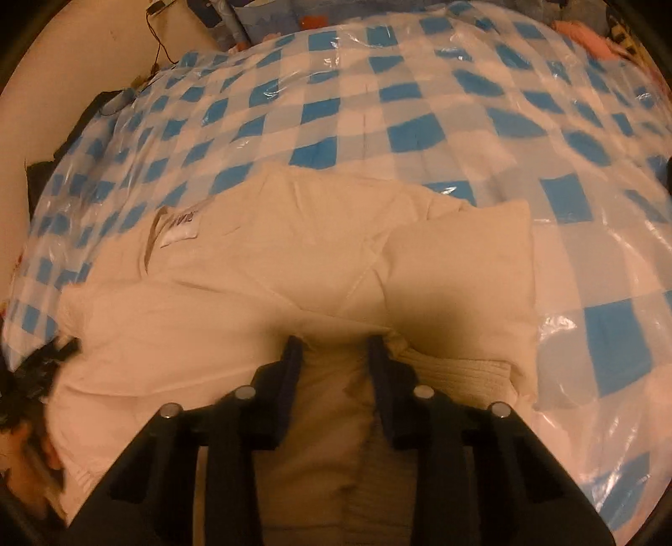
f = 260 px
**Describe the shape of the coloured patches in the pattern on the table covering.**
They are roughly square or rectangular, arranged in a checkered pattern.

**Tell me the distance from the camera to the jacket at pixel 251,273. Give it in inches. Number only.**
5.6

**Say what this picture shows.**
A black two-fingered gripper is over a cream-coloured garment lying on a shiny blue-and-white checkered covering, with some blurry items around the edges.

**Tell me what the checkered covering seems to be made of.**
Shiny plastic

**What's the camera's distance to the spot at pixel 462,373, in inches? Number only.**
3.7

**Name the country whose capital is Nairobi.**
Kenya

